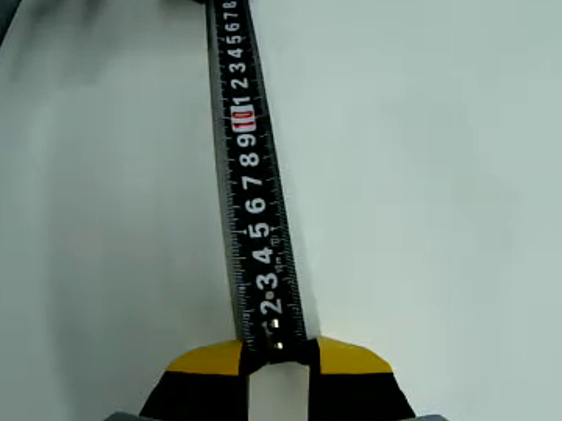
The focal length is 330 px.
<question>Would you say the blade at [248, 191] is behind the spot at [439, 47], depth-wise, from the camera's view? Format: JSON</question>
<answer>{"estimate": false}</answer>
<question>need distance the spot at [377, 103] to the spot at [138, 384]
[centimetres] Format: JSON</question>
<answer>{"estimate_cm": 17.8}</answer>
